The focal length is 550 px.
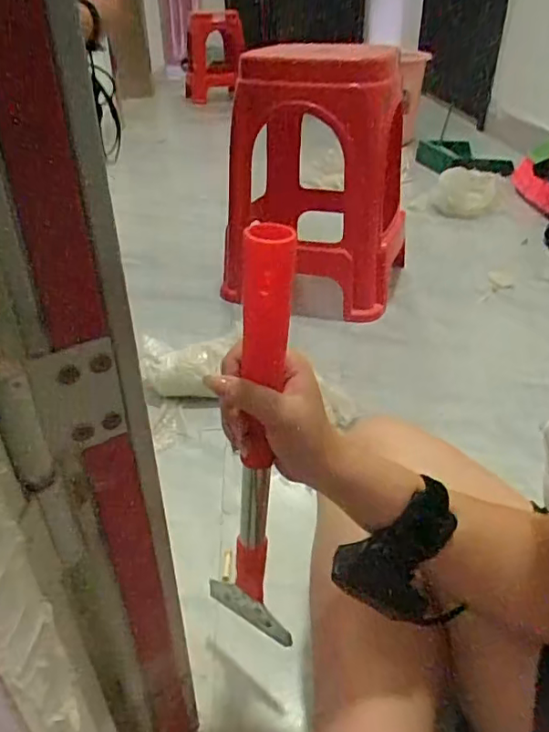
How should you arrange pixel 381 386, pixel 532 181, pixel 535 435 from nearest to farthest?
1. pixel 535 435
2. pixel 381 386
3. pixel 532 181

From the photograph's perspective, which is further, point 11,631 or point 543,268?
point 543,268

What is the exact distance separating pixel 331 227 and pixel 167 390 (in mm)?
791

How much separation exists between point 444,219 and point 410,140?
0.617 meters

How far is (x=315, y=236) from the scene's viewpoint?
1.499m

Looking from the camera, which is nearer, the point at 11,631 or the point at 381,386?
the point at 11,631

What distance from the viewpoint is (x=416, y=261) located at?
130.2cm

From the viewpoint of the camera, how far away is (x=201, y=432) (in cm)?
85.4

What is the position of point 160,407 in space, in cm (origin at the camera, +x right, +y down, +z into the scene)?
(-18.3, 6.6, 88.7)

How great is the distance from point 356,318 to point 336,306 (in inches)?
1.89

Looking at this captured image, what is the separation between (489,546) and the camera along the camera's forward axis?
0.387 m

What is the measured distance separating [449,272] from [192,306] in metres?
0.589

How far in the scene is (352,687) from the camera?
0.423 m

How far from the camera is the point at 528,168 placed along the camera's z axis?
168.0 cm

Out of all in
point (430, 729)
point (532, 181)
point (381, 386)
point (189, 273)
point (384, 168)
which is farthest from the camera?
point (532, 181)

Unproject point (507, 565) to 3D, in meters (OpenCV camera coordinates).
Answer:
(0.162, 0.139, 0.386)

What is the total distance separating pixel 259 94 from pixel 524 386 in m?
0.652

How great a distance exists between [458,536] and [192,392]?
1.895ft

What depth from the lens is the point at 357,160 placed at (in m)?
1.010

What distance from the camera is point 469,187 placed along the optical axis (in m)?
1.596

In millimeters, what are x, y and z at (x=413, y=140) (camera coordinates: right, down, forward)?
(504, -819, 2010)

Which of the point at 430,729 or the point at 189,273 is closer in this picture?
the point at 430,729

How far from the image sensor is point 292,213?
1401mm
